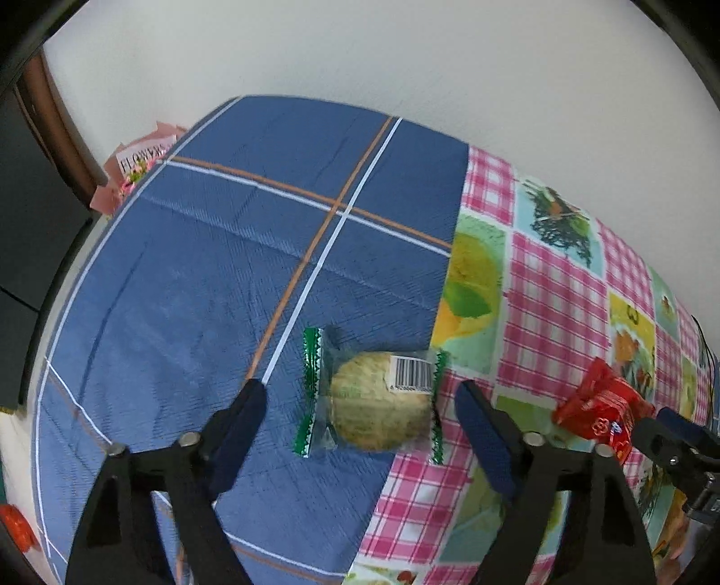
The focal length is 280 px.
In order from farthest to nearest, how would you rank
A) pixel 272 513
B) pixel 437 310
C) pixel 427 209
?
pixel 427 209
pixel 437 310
pixel 272 513

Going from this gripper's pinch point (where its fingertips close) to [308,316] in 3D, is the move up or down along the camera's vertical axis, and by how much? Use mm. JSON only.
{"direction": "up", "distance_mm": 30}

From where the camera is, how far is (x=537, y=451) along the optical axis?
61mm

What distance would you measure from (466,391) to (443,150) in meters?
0.221

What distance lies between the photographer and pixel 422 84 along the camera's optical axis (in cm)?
19.9

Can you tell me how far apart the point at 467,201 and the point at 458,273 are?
0.068 metres

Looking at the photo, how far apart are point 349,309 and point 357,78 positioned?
0.246m

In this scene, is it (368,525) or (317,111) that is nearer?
(368,525)

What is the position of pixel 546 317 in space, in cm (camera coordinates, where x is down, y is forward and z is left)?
(0.7, 16.9, -13.8)

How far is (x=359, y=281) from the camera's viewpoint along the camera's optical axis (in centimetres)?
16.8

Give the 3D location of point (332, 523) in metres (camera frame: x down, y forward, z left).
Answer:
(0.117, 0.117, 0.014)

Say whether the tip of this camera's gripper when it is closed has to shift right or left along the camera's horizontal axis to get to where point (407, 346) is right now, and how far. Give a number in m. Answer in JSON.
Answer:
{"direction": "right", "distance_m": 0.028}

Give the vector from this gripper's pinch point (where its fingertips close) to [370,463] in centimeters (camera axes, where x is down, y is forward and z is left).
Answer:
(4.8, 0.1, -0.6)

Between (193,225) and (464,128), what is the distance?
0.867 ft

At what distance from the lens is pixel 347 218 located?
18.4 centimetres

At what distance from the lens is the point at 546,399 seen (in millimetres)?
150

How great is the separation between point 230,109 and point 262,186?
15.9cm

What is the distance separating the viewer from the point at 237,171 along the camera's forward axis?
19.4 cm

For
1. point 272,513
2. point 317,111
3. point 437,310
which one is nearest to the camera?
point 272,513

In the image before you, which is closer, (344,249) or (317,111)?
(344,249)

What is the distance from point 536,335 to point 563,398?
0.053 meters

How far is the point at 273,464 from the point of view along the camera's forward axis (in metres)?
0.126

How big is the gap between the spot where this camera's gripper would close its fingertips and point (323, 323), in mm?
42

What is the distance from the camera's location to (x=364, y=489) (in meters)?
0.126

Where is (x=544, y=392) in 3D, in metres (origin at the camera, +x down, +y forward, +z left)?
(0.057, 0.151, -0.126)

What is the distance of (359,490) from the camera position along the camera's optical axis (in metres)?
0.126

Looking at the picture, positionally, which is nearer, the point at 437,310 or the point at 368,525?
the point at 368,525
